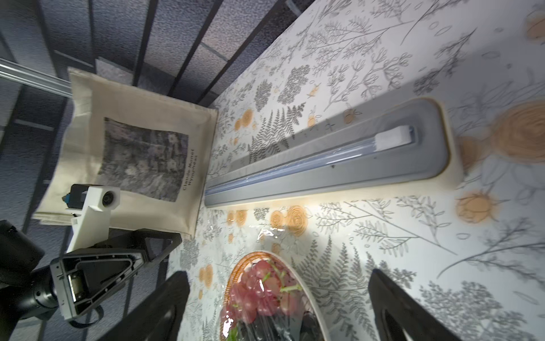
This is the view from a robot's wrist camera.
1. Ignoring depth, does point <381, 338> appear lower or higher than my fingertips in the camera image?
lower
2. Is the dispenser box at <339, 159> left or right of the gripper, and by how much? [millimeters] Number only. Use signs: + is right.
+53
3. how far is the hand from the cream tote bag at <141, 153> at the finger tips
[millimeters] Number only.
438
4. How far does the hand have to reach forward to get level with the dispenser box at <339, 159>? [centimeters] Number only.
8.5
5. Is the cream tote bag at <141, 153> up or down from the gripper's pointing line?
down
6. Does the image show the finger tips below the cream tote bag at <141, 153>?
yes
